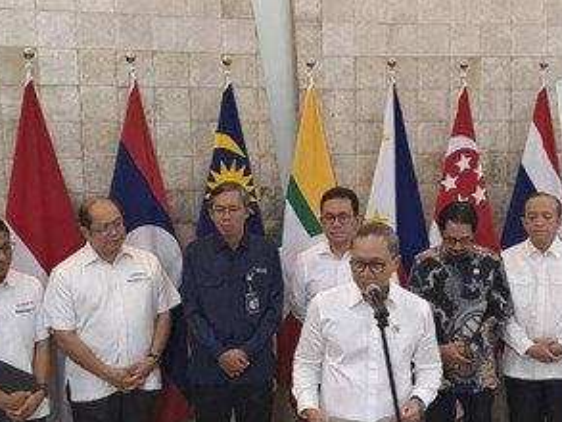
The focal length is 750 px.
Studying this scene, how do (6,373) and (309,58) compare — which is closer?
(6,373)

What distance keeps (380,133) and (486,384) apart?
5.67 feet

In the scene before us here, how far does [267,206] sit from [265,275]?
0.93m

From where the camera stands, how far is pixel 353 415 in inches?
102

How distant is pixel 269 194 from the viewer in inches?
177

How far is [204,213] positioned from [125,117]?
652 mm

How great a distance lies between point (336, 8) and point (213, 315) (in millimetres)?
2054

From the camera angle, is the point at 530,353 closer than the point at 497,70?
Yes

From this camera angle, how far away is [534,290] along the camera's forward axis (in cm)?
358

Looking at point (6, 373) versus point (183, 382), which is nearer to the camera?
point (6, 373)

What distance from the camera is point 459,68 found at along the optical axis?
4585 millimetres

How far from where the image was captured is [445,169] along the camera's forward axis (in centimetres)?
435

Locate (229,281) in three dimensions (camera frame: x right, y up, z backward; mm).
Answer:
(-237, -333, -3607)

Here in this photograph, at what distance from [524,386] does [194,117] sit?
2373mm

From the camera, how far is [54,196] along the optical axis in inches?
161

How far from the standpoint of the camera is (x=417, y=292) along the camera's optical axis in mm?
3584

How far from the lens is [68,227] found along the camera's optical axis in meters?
4.10

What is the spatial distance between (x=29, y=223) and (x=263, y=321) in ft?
4.34

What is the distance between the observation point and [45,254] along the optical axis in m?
4.04

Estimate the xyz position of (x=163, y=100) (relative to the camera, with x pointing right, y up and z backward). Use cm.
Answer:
(-64, 62, -442)

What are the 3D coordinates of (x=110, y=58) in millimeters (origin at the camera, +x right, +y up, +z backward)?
(-914, 830, -4358)
